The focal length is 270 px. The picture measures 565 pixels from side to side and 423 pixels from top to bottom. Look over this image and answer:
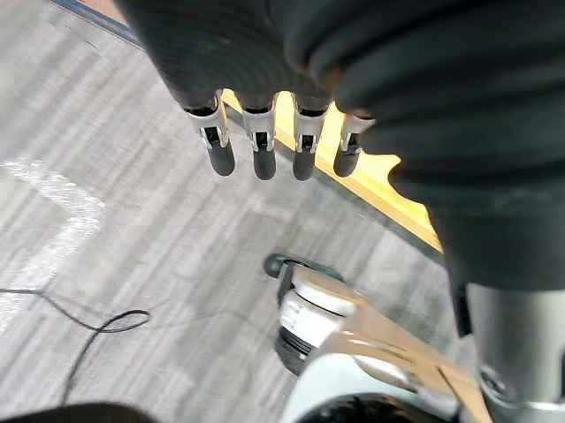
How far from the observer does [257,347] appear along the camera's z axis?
1.883ft

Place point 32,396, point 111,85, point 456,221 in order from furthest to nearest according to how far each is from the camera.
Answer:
1. point 111,85
2. point 32,396
3. point 456,221

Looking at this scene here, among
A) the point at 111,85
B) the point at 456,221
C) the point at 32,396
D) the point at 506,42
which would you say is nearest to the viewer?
the point at 506,42

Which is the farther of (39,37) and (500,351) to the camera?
(39,37)

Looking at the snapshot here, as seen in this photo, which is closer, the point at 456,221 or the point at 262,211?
the point at 456,221

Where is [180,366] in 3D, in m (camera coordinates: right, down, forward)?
(-0.216, 0.331, 0.567)

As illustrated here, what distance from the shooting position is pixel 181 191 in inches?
24.73

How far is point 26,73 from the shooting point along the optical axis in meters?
0.67

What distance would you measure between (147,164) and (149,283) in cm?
27.2

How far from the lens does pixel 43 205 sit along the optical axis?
2.013ft

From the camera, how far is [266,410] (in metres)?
0.55

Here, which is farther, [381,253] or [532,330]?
[381,253]

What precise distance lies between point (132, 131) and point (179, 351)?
20.33 inches

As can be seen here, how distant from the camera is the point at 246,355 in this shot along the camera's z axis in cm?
57.2

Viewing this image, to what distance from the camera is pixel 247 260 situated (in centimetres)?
60.4

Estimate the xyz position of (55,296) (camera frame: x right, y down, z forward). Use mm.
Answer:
(-487, 182, 580)

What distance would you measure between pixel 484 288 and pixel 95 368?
2.412 feet

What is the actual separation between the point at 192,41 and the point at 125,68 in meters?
0.77

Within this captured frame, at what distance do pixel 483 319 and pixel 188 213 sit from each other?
0.61 m

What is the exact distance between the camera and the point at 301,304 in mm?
357

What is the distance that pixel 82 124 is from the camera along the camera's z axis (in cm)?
65.1

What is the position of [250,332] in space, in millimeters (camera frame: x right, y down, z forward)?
(-70, 265, 579)

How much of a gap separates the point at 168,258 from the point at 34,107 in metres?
0.49
